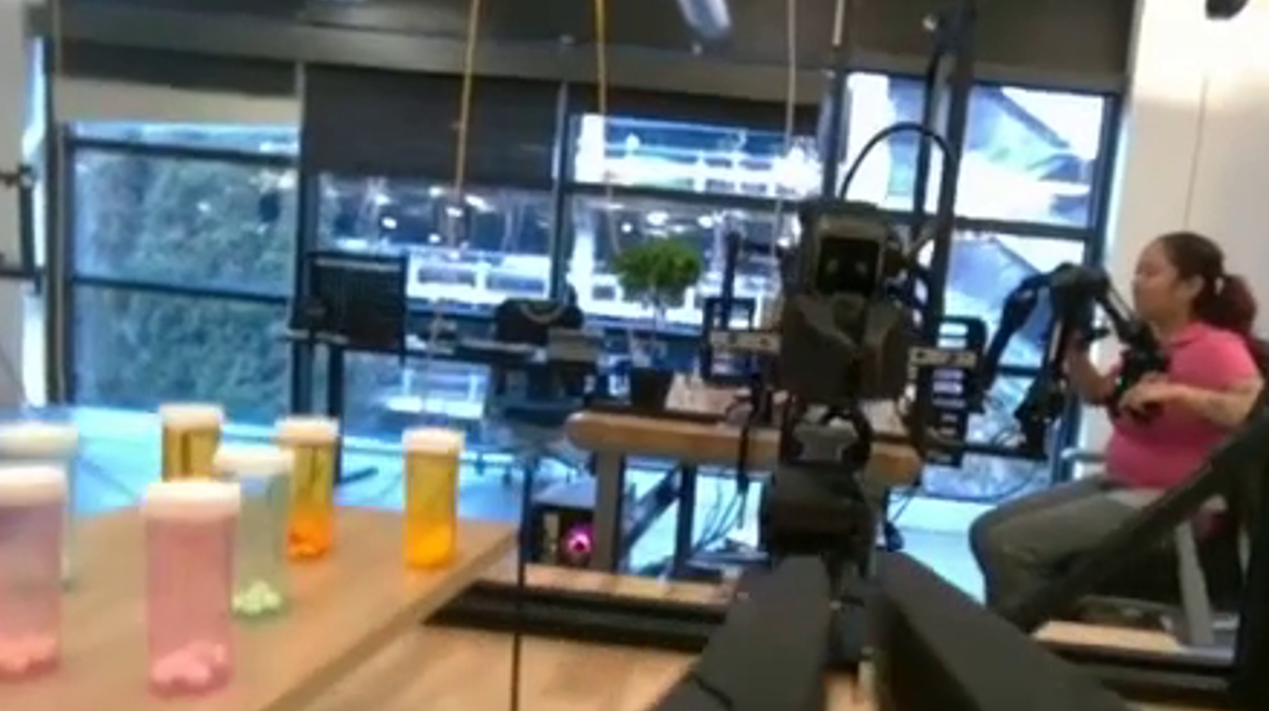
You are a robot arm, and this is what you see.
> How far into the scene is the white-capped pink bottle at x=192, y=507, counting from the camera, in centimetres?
27.8 cm.
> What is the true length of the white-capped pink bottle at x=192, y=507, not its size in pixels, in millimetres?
64 mm.
